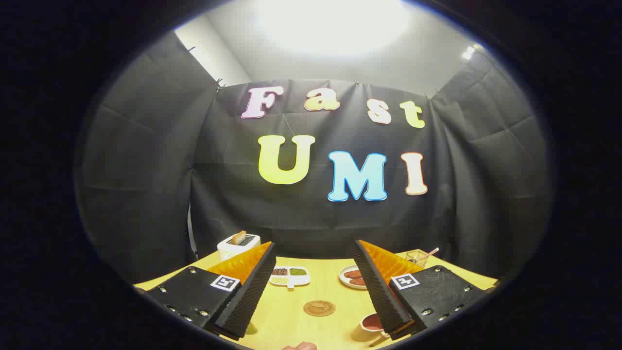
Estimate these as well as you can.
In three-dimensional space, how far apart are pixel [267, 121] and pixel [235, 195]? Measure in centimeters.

Around 53.8 centimeters.

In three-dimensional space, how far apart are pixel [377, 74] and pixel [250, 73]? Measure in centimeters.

Around 158.1 centimeters.

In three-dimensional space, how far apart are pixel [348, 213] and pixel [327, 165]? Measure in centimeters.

Around 32.1 centimeters.

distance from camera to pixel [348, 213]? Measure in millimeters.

It's about 822 millimeters away.

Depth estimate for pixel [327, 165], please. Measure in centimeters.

I'd estimate 85.6 centimeters.

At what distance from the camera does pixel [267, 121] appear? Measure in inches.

Approximately 34.6 inches.

